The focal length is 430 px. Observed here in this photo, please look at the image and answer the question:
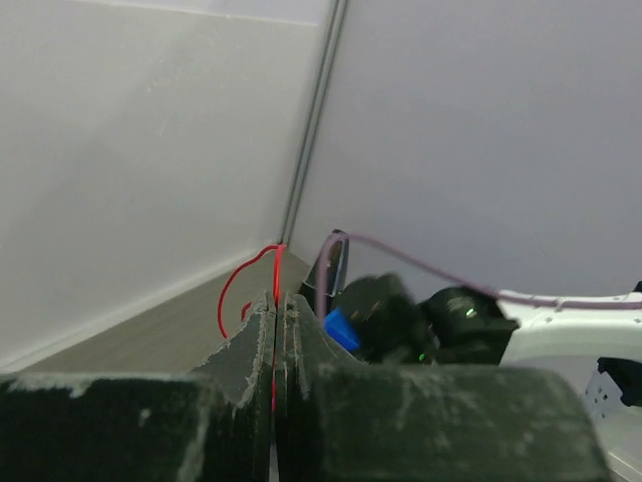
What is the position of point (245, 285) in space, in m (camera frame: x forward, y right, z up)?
(1.062, -0.189, -0.110)

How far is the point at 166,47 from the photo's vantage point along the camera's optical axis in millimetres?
686

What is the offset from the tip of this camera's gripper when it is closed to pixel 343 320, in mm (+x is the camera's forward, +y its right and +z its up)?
(299, 36, -63)

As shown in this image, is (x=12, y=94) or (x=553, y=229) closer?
(x=12, y=94)

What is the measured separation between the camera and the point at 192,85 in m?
0.765

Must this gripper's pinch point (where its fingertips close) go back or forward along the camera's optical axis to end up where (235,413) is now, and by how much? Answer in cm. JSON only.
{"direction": "back", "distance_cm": 10.5}

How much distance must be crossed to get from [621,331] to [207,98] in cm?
72.1

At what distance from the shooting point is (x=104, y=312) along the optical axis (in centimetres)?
85.1

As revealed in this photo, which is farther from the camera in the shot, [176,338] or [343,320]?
[176,338]

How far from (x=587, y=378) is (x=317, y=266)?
590mm

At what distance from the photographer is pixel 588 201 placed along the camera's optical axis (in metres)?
0.810

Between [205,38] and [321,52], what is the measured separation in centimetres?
35.4

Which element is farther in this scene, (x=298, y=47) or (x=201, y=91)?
(x=298, y=47)

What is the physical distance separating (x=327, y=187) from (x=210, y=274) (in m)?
0.376

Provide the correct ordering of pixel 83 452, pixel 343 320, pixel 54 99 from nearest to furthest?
pixel 83 452 < pixel 343 320 < pixel 54 99

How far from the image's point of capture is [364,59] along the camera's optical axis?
979 mm

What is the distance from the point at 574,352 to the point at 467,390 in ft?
1.671

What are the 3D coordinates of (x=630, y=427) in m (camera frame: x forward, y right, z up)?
(0.540, 0.368, -0.222)

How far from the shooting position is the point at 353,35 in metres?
0.977

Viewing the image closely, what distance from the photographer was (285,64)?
935 mm

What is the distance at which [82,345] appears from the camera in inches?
31.22

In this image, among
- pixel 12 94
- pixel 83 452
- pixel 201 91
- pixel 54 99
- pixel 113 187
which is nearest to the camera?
pixel 83 452

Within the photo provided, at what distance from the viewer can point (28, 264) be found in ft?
2.200

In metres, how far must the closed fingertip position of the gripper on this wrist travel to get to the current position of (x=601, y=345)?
0.445

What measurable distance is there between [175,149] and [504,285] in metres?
0.728

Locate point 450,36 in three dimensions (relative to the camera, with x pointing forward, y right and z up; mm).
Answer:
(862, 252, 398)

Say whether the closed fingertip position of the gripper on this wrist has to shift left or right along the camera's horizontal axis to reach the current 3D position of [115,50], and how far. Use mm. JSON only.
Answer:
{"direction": "left", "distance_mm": 292}
